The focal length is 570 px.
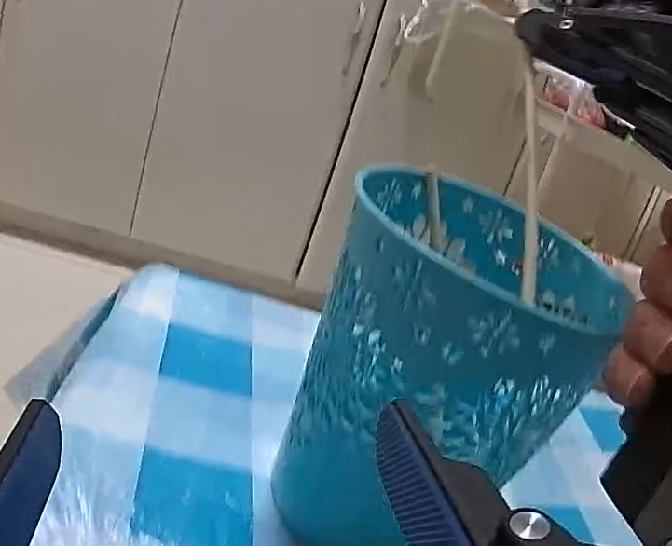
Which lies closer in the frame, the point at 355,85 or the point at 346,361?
the point at 346,361

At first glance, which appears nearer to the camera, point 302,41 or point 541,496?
point 541,496

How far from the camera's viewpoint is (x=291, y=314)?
44.1 cm

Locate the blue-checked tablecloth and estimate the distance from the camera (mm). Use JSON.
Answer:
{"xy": [192, 496], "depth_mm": 259}

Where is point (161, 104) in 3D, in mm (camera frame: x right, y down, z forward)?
(-345, -344, 1089)

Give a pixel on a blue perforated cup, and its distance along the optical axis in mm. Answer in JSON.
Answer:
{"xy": [444, 375], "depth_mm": 198}

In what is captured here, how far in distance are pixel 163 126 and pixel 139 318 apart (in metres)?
0.844

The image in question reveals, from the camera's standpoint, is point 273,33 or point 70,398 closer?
point 70,398

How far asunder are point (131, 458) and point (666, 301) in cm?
24.5

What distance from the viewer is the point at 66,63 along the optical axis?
1.031 meters

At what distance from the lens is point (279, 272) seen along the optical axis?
1.249 metres

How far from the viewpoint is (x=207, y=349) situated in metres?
0.364

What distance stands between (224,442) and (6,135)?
1.090m

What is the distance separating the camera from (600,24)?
158mm

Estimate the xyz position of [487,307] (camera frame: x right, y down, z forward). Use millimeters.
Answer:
(50, 11, 182)

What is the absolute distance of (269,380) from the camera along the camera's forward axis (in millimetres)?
362

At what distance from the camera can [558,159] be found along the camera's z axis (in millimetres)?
947

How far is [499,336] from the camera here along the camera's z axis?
18.6cm

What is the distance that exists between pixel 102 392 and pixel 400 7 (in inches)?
38.35
